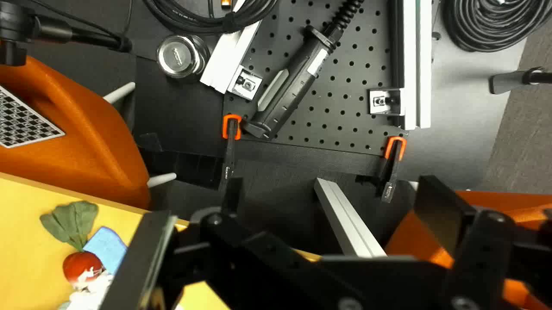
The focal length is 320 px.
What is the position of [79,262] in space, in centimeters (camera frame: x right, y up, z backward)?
(-42.6, -23.3, -68.5)

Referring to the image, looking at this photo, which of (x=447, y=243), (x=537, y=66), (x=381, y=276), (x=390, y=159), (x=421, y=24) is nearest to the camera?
(x=381, y=276)

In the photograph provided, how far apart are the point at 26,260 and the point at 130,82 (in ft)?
3.03

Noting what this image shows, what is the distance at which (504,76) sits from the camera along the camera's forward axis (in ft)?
1.73

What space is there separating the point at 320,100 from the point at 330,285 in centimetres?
49.2

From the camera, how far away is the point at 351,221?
1.12 meters

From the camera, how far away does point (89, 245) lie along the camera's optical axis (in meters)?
0.71

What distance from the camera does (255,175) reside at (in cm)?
154.0

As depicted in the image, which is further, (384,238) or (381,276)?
(384,238)

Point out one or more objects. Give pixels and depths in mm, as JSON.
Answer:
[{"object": "pale bar", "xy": [351, 219], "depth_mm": 1134}, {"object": "orange chair", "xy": [82, 129], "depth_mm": 805}]

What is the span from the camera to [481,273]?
82 mm

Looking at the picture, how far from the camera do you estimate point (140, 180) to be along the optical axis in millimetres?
983

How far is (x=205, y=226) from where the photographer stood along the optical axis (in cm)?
11.0

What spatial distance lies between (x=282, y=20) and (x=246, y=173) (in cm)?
108.3

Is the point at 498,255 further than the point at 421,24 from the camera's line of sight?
No

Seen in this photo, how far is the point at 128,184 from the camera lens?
904 millimetres

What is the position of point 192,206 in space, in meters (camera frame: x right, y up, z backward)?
(-0.439, -0.268, -1.652)

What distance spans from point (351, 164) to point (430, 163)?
143 millimetres
